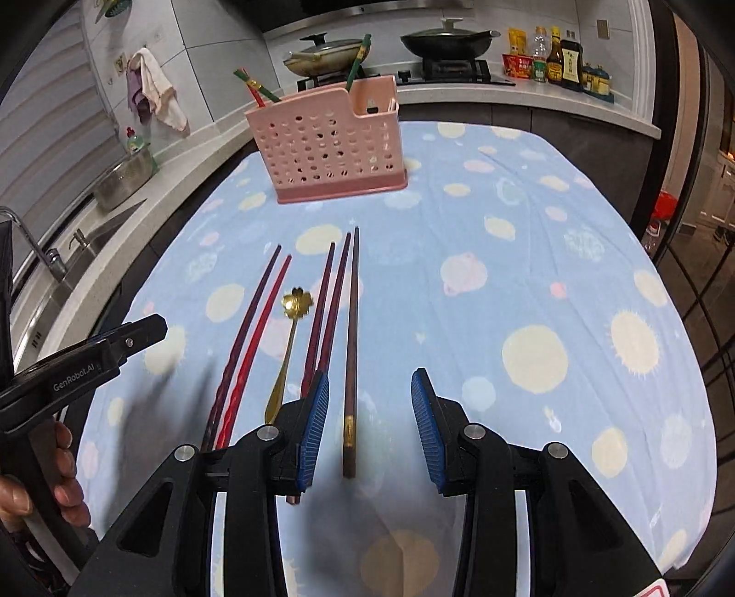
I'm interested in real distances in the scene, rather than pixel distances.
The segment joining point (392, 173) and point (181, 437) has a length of 36 centimeters.
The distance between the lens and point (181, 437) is 18 centimeters.
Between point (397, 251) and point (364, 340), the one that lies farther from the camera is point (397, 251).
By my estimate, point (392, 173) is 33 centimeters from the camera.
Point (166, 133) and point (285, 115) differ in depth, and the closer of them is point (285, 115).
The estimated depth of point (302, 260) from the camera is 28 centimeters.
